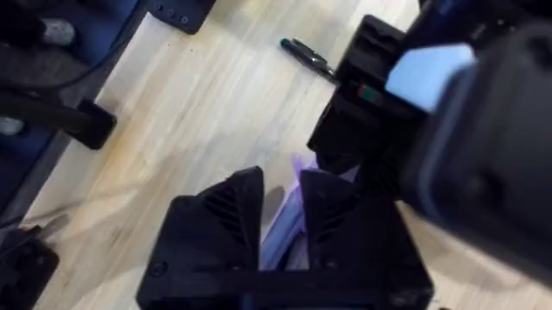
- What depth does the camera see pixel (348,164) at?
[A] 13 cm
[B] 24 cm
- [B] 24 cm
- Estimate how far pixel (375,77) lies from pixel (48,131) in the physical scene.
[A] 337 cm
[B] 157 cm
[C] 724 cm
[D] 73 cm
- [B] 157 cm
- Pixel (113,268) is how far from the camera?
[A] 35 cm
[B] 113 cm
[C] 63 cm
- [A] 35 cm
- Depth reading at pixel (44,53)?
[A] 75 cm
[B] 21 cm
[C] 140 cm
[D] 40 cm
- [C] 140 cm
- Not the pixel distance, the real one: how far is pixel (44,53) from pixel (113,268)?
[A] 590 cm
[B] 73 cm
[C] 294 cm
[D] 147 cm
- [D] 147 cm
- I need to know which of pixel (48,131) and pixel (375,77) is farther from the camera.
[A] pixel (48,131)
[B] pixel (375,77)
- [A] pixel (48,131)
